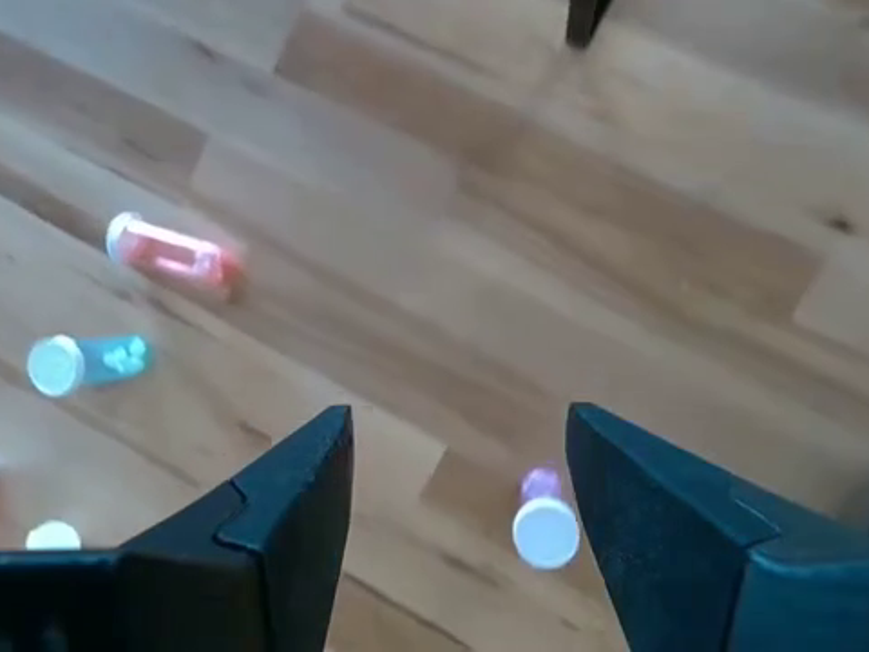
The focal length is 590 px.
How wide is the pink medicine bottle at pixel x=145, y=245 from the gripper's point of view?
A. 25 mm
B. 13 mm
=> A
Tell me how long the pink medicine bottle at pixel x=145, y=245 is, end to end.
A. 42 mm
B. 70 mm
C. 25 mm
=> B
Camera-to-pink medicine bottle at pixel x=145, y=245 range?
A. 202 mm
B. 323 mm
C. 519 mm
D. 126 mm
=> B
